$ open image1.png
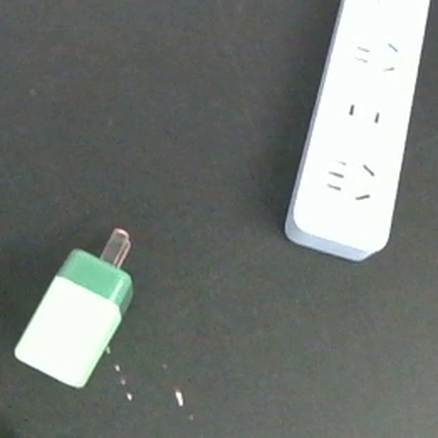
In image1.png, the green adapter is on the left.
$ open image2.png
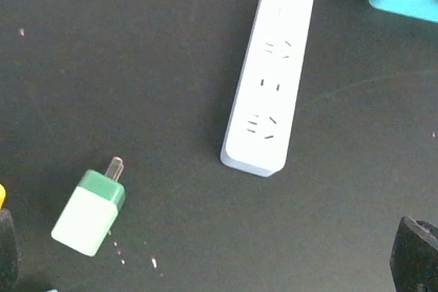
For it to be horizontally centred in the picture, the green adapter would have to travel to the right.
